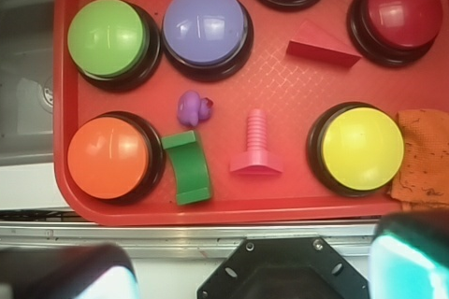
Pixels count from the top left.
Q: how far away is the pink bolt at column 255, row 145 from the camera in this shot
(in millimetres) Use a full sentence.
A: The pink bolt at column 255, row 145 appears at a camera distance of 276 mm.
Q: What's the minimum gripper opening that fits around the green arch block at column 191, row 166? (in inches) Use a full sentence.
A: To grasp the green arch block at column 191, row 166, the gripper must open about 1.2 in.
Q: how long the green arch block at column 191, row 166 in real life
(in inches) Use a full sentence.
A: The actual length of the green arch block at column 191, row 166 is close to 2.4 in.
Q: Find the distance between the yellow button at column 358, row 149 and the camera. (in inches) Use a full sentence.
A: The yellow button at column 358, row 149 is at a depth of 10.2 in.
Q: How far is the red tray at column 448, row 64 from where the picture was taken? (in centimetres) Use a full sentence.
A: The range from the camera to the red tray at column 448, row 64 is 30.6 cm.
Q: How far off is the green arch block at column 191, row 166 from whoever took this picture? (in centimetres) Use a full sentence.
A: From the lens, the green arch block at column 191, row 166 is about 27.7 cm away.
